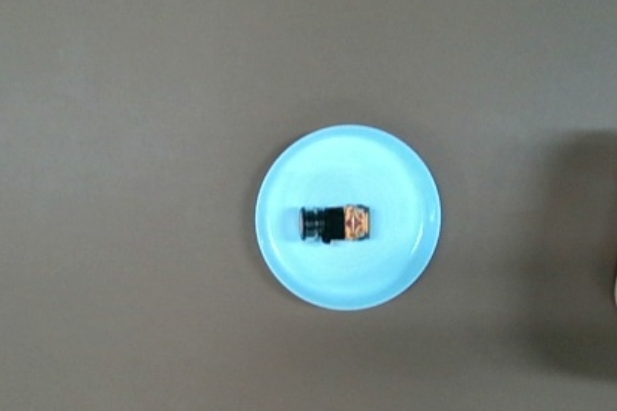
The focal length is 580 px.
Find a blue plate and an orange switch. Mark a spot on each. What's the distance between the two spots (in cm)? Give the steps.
Blue plate: at (353, 162), depth: about 59.0 cm
Orange switch: at (339, 224), depth: about 57.0 cm
Difference in the image plane: about 6.7 cm
Depth difference = 59.0 - 57.0 = 2.0 cm
Total distance = sqrt(difference in the image plane^2 + depth difference^2) = sqrt(6.7^2 + 2.0^2) = 7.0 cm
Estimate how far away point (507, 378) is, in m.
0.611
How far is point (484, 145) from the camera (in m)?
0.589
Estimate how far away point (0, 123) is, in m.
0.597
